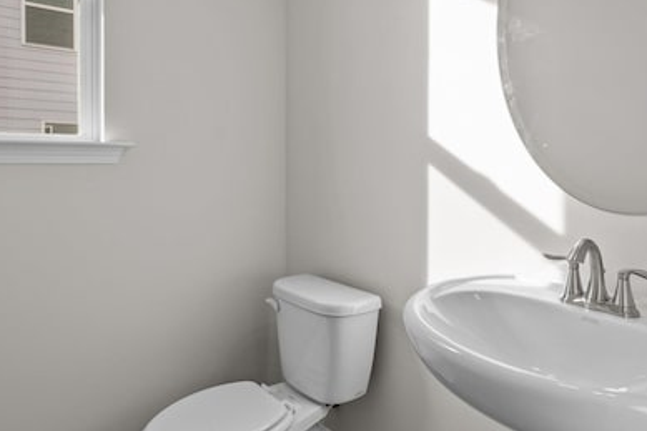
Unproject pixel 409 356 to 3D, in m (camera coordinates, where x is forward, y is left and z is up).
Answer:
(1.69, -0.28, -0.45)

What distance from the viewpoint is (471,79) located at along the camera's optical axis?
1.41 metres

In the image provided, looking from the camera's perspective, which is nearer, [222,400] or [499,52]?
[499,52]

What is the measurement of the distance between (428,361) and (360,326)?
28.7 inches

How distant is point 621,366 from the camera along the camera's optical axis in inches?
40.3

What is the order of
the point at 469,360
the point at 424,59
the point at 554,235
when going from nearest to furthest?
1. the point at 469,360
2. the point at 554,235
3. the point at 424,59

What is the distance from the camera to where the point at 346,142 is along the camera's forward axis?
1.84 m

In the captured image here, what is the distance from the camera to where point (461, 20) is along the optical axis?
142 cm

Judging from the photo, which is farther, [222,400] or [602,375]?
[222,400]

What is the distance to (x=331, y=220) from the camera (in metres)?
1.94

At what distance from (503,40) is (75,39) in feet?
4.48

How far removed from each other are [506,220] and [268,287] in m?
1.12

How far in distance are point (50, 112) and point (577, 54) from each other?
1577 mm

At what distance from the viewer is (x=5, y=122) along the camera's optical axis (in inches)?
63.2

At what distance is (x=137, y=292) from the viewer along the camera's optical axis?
1844 millimetres

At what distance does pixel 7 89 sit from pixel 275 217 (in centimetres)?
105

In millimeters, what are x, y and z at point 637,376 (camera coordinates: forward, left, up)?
(1001, -595, -302)

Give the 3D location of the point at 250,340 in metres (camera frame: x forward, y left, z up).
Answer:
(2.15, 0.30, -0.50)

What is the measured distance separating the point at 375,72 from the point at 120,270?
1.10 metres

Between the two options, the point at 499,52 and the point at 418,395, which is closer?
the point at 499,52

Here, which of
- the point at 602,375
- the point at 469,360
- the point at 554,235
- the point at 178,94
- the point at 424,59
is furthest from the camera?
the point at 178,94

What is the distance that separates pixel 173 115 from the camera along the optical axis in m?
1.86

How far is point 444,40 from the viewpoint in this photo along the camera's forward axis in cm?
147
